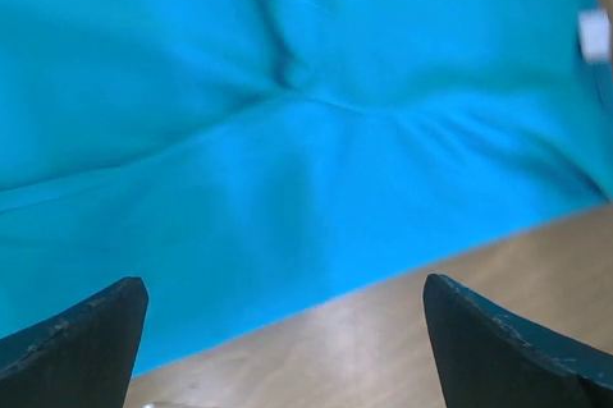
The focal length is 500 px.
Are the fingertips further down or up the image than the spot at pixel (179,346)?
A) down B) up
B
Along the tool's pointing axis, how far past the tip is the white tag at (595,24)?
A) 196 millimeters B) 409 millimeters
A
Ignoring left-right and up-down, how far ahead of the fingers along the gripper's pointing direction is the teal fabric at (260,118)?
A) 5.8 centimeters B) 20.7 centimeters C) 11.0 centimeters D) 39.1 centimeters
C
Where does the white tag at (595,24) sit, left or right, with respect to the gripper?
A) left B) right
B
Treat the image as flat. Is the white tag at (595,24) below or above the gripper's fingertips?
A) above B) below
A
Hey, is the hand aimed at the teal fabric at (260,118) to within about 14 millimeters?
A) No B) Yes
A
